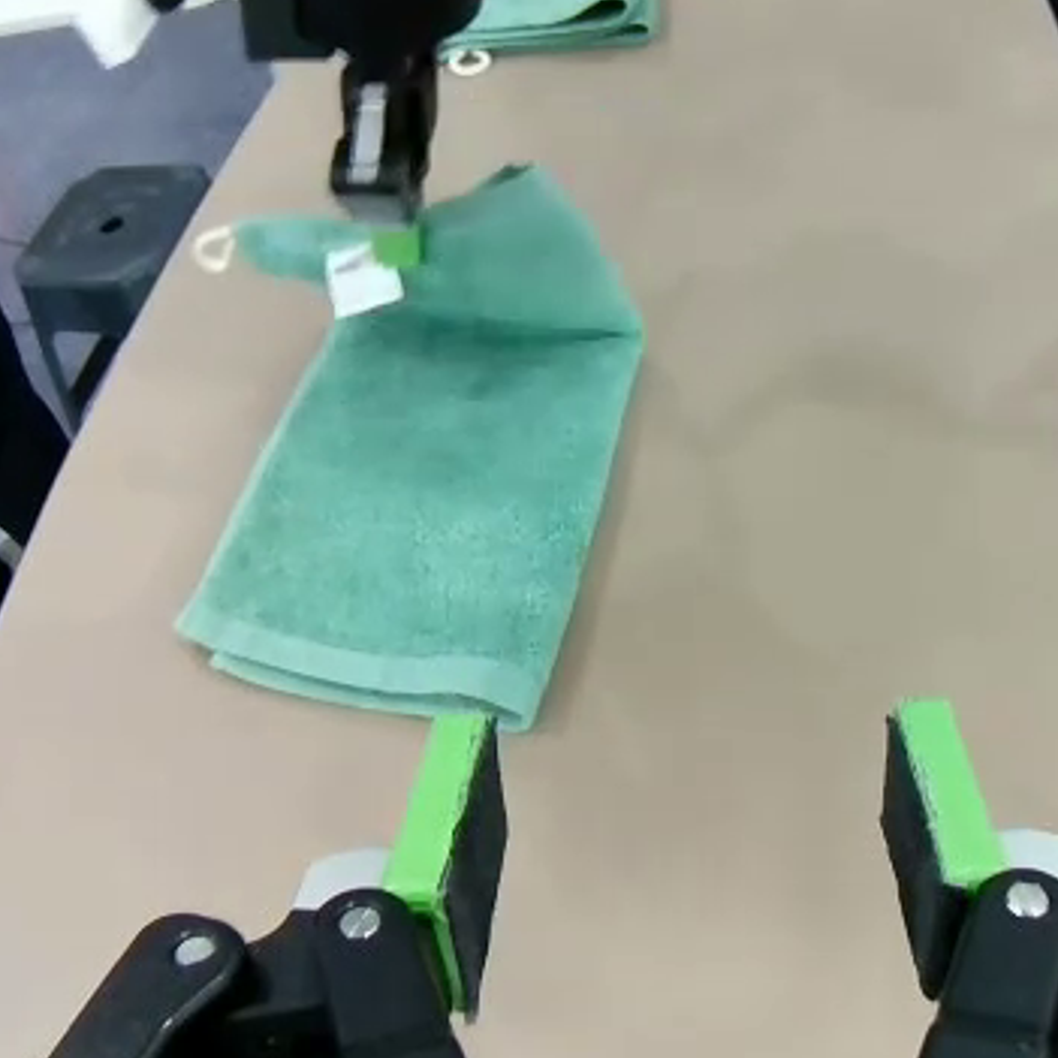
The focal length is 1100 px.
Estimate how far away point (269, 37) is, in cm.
36.0
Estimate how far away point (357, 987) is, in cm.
8.9
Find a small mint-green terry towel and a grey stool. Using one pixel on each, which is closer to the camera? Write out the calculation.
Small mint-green terry towel: at (405, 547), depth ≈ 49.5 cm
Grey stool: at (88, 266), depth ≈ 131.1 cm
Compare the depths: 49.5 < 131.1
Closer: small mint-green terry towel
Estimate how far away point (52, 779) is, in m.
0.419
